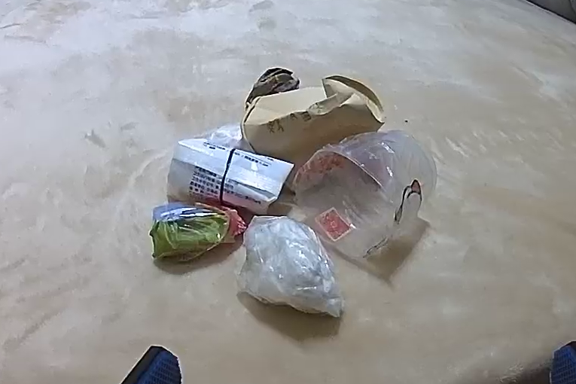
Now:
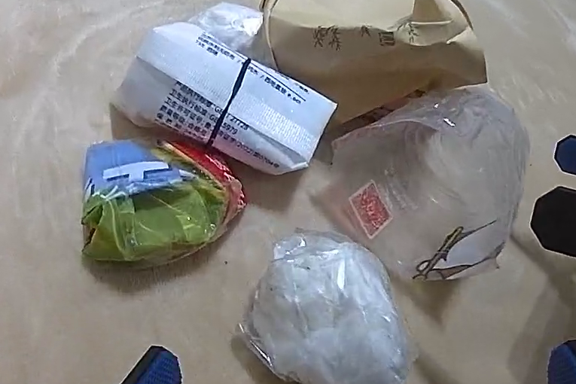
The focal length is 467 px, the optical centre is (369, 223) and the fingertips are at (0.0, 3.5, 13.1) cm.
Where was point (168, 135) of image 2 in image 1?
[198, 199]
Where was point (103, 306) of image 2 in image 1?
[165, 281]
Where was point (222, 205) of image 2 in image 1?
[225, 223]
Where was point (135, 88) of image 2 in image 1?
[175, 176]
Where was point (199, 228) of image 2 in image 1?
[214, 234]
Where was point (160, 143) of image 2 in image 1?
[194, 203]
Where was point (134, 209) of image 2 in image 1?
[177, 226]
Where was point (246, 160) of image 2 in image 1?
[243, 204]
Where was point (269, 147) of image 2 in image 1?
[251, 191]
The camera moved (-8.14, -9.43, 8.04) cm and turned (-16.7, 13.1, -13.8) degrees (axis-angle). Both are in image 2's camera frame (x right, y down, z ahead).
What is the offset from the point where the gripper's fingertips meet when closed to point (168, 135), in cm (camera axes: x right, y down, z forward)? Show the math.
Match in image 1: (198, 199)
Lens distortion: large, but it has little effect on this depth
With the camera's turn undone = (198, 199) rotated by (16.7, -13.1, 13.8) degrees = (75, -20)
Shift in y = -20 − 135 = -155 px
Pixels from centre = -20 − 223 = -243 px
Depth = (focal length × move down − pixels from centre × move ahead) / shift = (467 × (-9.43) − (-243) × 8.04) / (-155) = (-4403.81 − (-1953.72)) / (-155) = -2450.09 / (-155) = 15.8 cm
Right of the camera ≈ -7.4 cm
Down from the camera ≈ -3.2 cm
Offset = (right, down, depth) − fingertips = (-7.4, -3.2, 15.8) − (0.0, 3.5, 13.1) = (-7.4, -6.7, 2.7) cm
Between the fingers? no
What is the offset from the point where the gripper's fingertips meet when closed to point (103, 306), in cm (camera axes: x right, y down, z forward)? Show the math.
Match in image 1: (165, 281)
Lens distortion: large, but it has little effect on this depth
With the camera's turn undone = (165, 281) rotated by (16.7, -13.1, 13.8) degrees = (22, 69)
Shift in y = 69 − 306 = -237 px
Pixels from centre = 69 − 223 = -154 px
Depth = (focal length × move down − pixels from centre × move ahead) / shift = (467 × (-9.43) − (-154) × 8.04) / (-237) = (-4403.81 − (-1238.16)) / (-237) = -3165.65 / (-237) = 13.4 cm
Right of the camera ≈ -8.8 cm
Down from the camera ≈ 2.7 cm
Offset = (right, down, depth) − fingertips = (-8.8, 2.7, 13.4) − (0.0, 3.5, 13.1) = (-8.8, -0.8, 0.3) cm
Between the fingers? no
